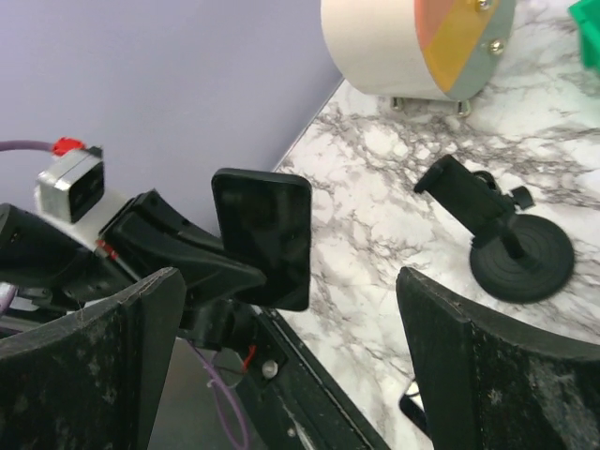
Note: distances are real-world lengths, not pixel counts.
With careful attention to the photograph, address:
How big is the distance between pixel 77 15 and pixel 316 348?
2.059 feet

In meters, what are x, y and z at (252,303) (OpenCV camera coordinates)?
(-0.045, 0.068, 0.333)

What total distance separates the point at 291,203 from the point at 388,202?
1.224 ft

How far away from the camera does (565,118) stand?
48.0 cm

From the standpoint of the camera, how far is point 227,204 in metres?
0.265

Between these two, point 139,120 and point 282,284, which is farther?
point 139,120

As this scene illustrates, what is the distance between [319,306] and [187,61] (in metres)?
0.497

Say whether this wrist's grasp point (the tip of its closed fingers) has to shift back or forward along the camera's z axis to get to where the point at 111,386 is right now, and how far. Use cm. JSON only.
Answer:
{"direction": "back", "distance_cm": 5.7}

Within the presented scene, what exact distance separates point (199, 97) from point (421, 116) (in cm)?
41.5

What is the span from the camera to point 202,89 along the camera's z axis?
70.2 centimetres

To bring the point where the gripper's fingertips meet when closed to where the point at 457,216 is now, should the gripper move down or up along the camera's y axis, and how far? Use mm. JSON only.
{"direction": "up", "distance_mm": 29}

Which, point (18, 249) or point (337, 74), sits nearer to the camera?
point (18, 249)

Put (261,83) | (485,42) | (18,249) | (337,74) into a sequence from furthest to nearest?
(337,74) → (261,83) → (485,42) → (18,249)

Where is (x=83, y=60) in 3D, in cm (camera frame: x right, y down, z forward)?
(-35.2, -26.9, 58.3)

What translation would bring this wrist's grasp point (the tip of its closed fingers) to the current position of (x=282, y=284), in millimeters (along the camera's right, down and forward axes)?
(-11, 29, 162)

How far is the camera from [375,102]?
0.710m

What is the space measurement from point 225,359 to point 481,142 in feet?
1.839

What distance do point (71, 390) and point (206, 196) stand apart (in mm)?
758

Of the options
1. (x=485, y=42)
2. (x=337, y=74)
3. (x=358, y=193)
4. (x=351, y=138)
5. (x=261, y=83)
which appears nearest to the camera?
(x=485, y=42)

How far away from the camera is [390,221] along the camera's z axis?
0.581 m

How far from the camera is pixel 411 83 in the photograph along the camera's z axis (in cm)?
51.2

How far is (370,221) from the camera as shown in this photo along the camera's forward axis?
23.76 inches

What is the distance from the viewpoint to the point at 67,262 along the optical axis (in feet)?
1.043

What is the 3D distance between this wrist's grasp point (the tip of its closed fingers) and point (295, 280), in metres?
0.159

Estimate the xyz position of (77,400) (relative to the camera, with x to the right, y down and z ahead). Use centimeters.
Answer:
(-4.9, 3.8, 7.9)

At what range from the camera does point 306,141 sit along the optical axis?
31.13 inches
